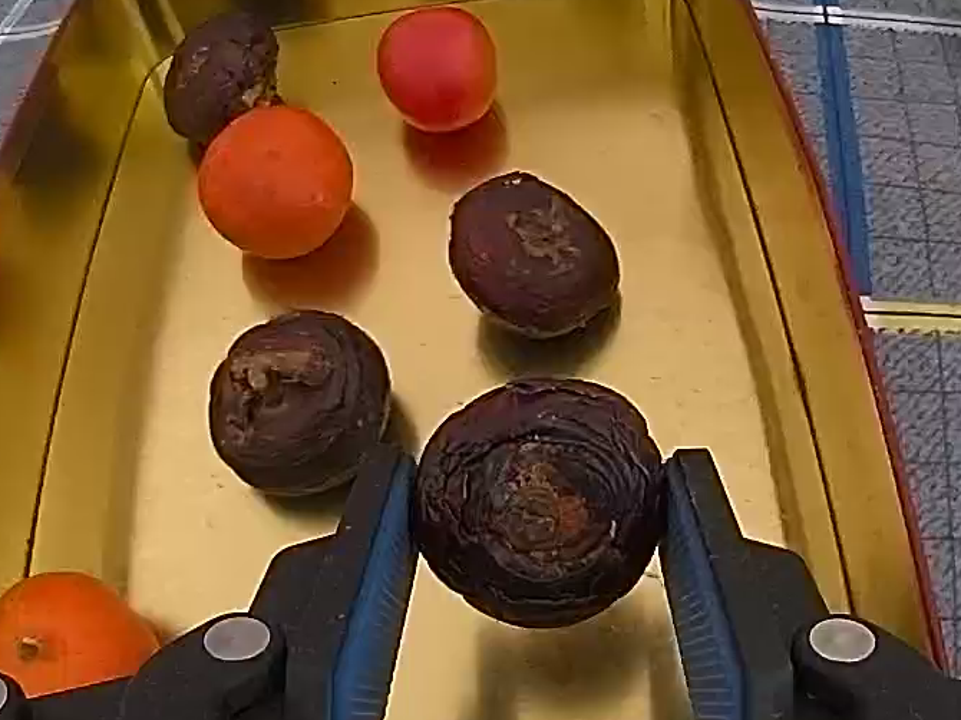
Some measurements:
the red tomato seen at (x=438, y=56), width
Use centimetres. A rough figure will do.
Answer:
approx. 3 cm
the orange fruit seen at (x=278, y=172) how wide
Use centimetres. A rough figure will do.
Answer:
approx. 4 cm
